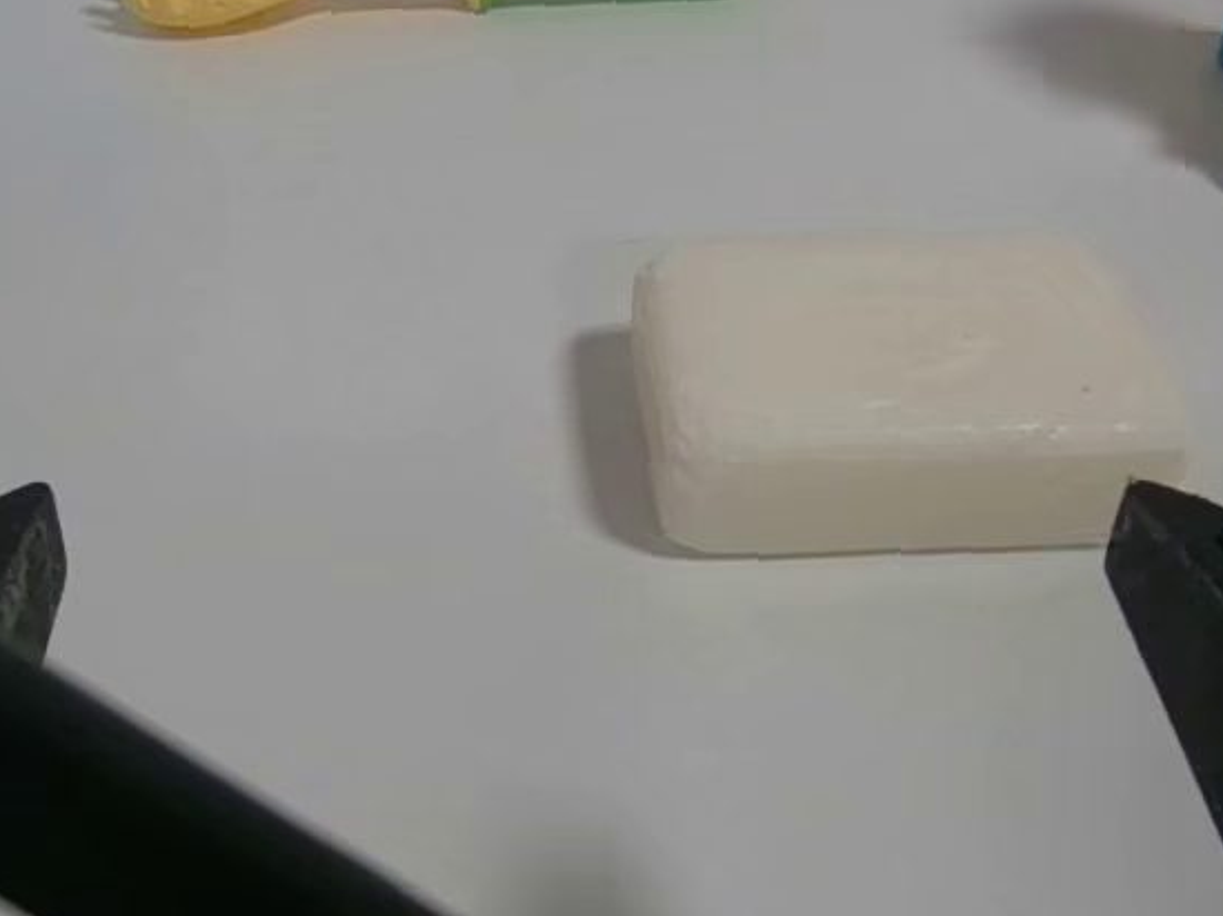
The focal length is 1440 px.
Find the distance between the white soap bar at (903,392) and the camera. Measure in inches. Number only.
9.2
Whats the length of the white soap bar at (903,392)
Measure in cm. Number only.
8.7
